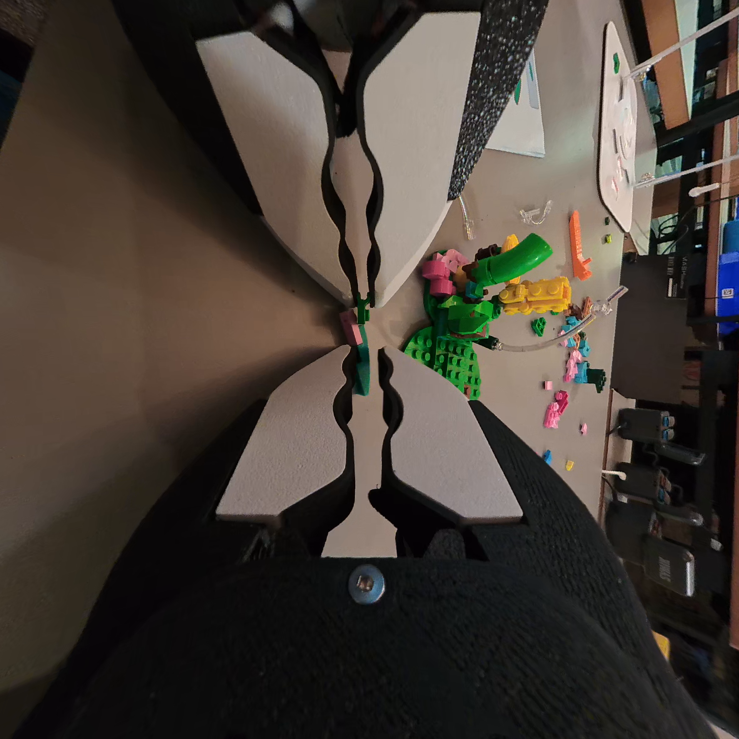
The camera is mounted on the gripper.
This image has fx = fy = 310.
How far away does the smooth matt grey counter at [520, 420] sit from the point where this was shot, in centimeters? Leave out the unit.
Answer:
26.3
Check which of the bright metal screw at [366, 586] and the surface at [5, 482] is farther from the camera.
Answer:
surface at [5, 482]
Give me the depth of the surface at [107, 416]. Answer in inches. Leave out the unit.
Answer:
3.6
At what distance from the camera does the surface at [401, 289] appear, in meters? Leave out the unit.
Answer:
0.167
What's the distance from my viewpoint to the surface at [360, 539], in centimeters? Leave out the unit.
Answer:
15.4
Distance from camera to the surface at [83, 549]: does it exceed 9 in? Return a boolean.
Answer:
False
